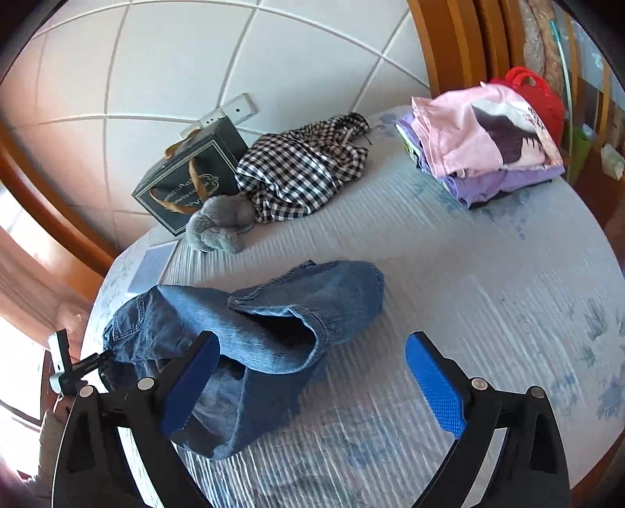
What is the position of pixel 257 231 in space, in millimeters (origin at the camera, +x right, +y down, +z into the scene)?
(-100, -63, 445)

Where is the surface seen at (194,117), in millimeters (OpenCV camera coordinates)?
(-375, -476, 602)

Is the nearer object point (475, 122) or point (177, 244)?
point (475, 122)

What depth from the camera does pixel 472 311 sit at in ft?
0.762

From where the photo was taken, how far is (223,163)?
0.432m

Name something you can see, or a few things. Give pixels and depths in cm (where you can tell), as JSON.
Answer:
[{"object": "jeans", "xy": [241, 323]}, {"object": "checked shirt", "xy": [301, 175], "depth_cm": 40.6}, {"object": "bed", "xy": [488, 296], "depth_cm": 23.2}]

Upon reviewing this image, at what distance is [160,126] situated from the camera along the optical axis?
22.94 inches

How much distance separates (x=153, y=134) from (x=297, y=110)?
49.7 cm

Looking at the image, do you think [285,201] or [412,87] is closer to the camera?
[285,201]

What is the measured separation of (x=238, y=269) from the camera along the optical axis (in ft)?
1.339

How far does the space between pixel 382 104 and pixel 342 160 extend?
0.484 m

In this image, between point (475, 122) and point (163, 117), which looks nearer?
point (475, 122)

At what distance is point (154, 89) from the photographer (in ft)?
1.572

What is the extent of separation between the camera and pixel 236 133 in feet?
1.534

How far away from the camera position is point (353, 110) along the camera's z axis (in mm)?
696

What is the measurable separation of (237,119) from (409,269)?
69.0 cm

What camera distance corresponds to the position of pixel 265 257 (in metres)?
0.399

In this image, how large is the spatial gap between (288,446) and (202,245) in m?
0.383
